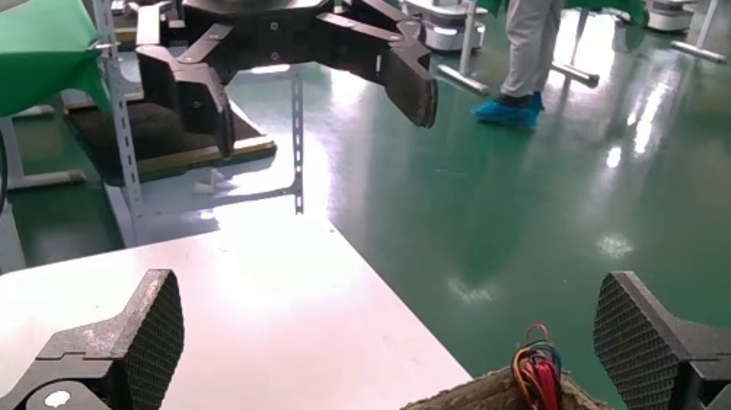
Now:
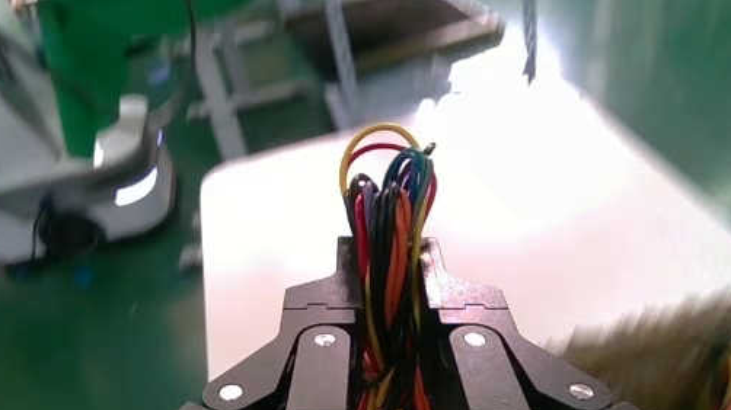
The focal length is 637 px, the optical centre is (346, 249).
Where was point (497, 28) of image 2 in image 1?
[271, 147]
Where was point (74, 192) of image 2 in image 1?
out of view
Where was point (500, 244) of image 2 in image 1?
[263, 355]
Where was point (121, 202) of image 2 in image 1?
out of view
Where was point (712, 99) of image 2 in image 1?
[444, 218]
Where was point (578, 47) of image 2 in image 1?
[341, 163]
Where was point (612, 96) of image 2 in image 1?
[367, 209]
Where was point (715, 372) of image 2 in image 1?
out of view
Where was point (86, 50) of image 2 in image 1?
out of view
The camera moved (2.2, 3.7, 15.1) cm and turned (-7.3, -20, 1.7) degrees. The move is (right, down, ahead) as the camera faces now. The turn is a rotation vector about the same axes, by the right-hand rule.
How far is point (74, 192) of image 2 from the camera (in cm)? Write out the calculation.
In image 1: out of view, so can't triangulate
Depth by eye ≈ 201.0 cm
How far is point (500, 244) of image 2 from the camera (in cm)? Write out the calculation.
In image 1: (263, 355)
Lens distortion: small
With the camera's turn undone = (263, 355) rotated by (7.3, 20, -1.7) degrees = (490, 272)
Parallax in y = 272 − 244 = 28 px
Pixels from centre = 272 − 249 = 23 px
Depth = (focal length × move down − pixels from centre × move ahead) ÷ parallax = (637 × 3.7 − 23 × 15.1) ÷ 28 = (2356.9 − 347.3) ÷ 28 = 2009.6 ÷ 28 = 71.8 cm
